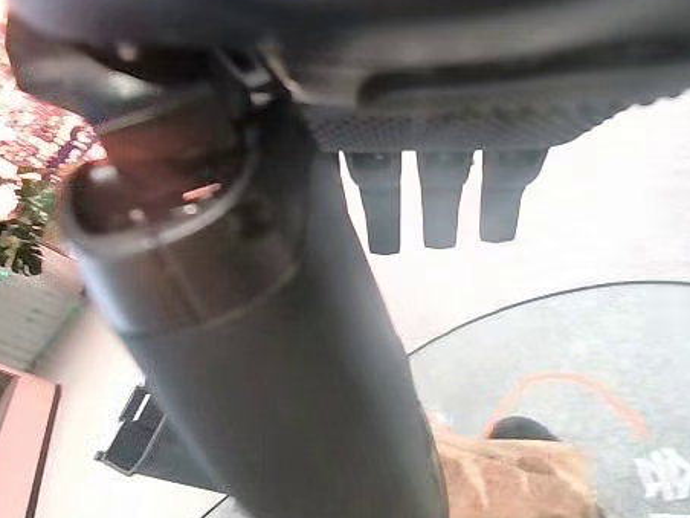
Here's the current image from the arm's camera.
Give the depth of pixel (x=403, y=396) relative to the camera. approximately 79 millimetres
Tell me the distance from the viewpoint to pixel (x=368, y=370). approximately 72 millimetres
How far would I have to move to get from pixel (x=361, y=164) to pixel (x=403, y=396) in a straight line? approximately 48 millimetres
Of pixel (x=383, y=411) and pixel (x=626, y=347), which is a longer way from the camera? pixel (x=626, y=347)
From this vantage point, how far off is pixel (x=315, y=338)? approximately 66 millimetres
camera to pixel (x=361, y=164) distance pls approximately 97 millimetres
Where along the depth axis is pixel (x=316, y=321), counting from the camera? approximately 66 millimetres
